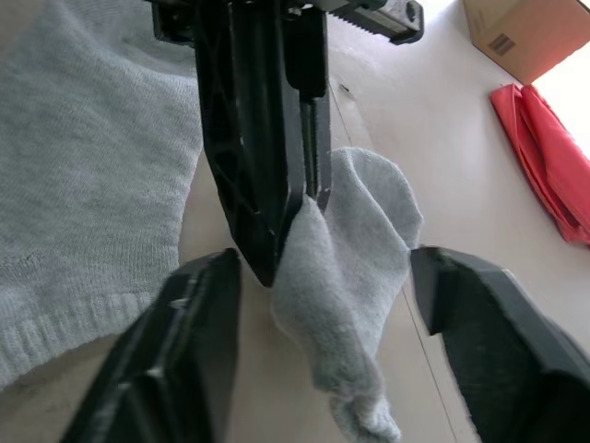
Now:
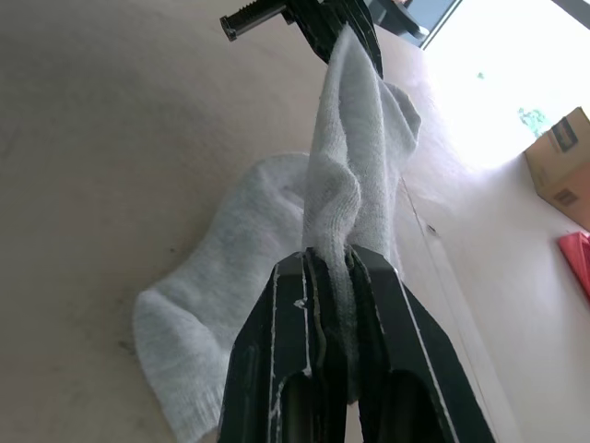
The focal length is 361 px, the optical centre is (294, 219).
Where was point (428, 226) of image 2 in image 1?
[340, 86]
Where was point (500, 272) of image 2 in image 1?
[425, 135]
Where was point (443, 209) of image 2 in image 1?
[360, 64]
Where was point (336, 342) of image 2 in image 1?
on the gripper
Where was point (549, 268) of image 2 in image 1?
[479, 126]
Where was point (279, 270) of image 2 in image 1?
on the gripper
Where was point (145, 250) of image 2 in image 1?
out of view
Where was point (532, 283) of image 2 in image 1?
[460, 144]
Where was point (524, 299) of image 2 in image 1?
[449, 163]
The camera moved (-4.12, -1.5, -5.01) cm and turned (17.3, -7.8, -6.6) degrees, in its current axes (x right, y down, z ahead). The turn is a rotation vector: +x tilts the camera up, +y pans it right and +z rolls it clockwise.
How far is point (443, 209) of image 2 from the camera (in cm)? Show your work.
Same point in image 1: (360, 64)
Lens distortion: small
Corrected for the turn = (360, 64) rotated by (-17.3, 7.8, 6.6) degrees = (416, 189)
Parallax in x = 416 − 443 = -27 px
Pixels from centre = 416 − 294 = 122 px
Depth = (focal length × move right − pixels from centre × move ahead) ÷ parallax = (361 × (-4.12) − 122 × (-5.01)) ÷ (-27) = (-1487.32 − (-611.22)) ÷ (-27) = -876.1 ÷ (-27) = 32.4 cm
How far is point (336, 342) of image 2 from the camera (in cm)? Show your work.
Same point in image 1: it moves with the camera, so can't triangulate
Depth by eye ≈ 6.6 cm
